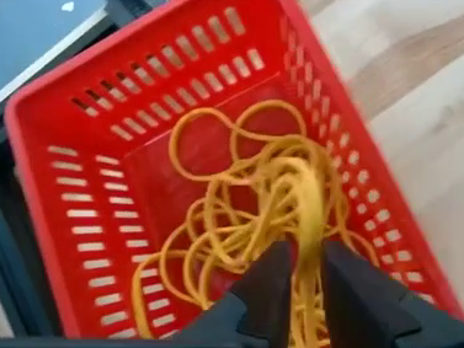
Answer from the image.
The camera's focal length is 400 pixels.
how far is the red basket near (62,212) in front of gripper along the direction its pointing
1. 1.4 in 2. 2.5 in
1
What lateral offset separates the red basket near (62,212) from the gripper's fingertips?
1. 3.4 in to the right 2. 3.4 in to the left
2
